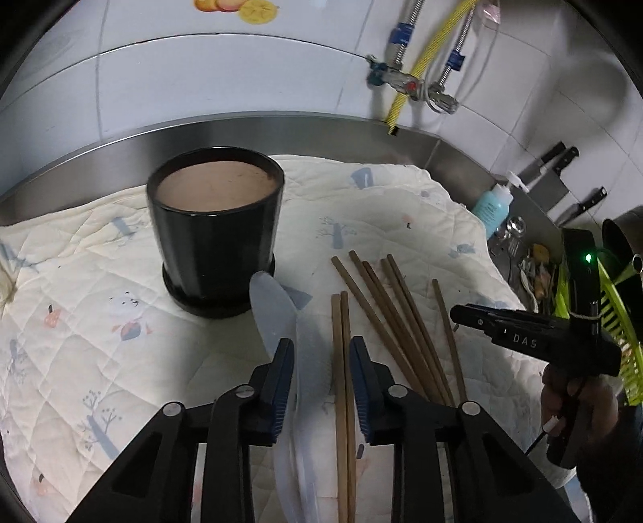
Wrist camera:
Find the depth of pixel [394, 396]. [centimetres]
The depth is 7.6 cm.

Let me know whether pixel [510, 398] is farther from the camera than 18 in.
No

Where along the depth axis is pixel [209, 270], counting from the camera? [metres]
Pixel [209, 270] sits about 0.161 m away.

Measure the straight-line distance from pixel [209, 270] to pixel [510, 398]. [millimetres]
I get 351 mm.

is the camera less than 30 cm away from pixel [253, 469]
Yes

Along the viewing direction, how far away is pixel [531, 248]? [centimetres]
Somewhere near 51.4 cm.

